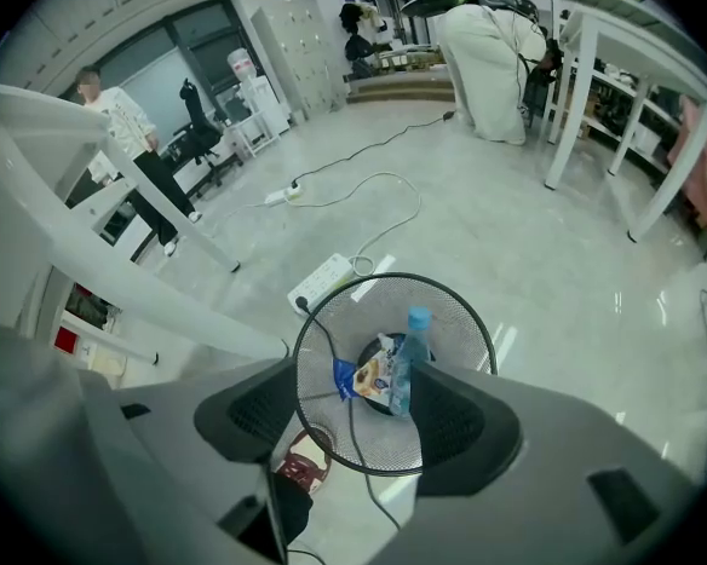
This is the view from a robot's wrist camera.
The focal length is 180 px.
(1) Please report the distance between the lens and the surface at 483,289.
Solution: 44.4 centimeters.
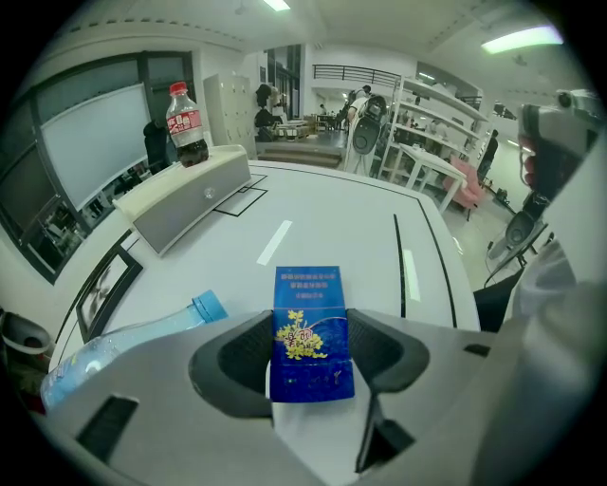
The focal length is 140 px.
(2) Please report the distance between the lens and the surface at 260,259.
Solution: 16.3 centimeters.
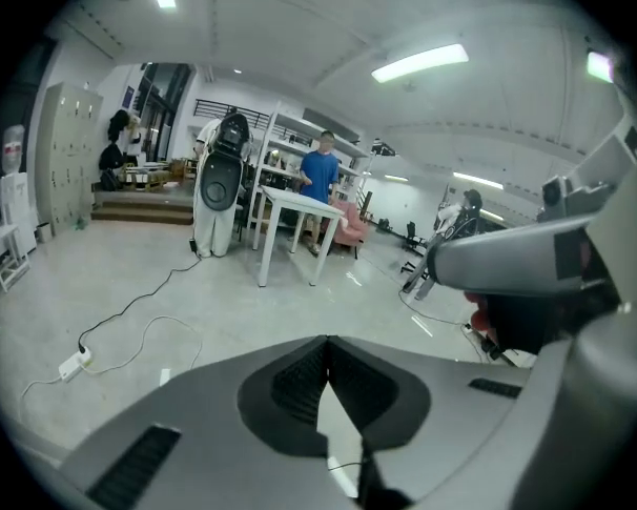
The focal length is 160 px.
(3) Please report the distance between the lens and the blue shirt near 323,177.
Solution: 201.8 centimeters.
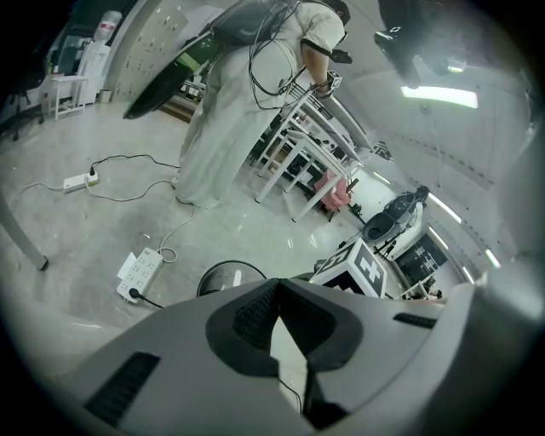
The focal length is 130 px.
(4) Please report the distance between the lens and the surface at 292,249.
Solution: 110.8 centimeters.
